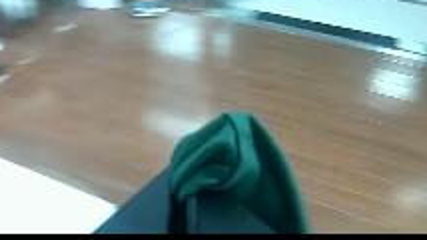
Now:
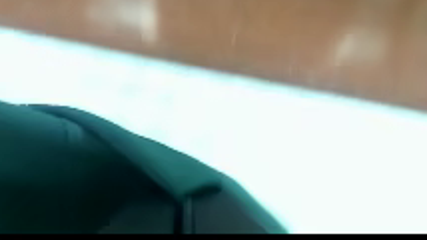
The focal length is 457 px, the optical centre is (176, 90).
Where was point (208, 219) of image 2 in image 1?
on the gripper
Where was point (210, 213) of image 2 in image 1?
on the gripper
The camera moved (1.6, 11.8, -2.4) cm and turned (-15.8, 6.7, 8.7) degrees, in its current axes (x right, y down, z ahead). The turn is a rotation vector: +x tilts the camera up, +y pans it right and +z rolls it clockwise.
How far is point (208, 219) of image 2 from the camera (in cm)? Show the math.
In image 1: it moves with the camera, so can't triangulate
Estimated depth ~ 14.3 cm
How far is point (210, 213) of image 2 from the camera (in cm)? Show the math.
In image 1: it moves with the camera, so can't triangulate
Estimated depth ~ 14.5 cm
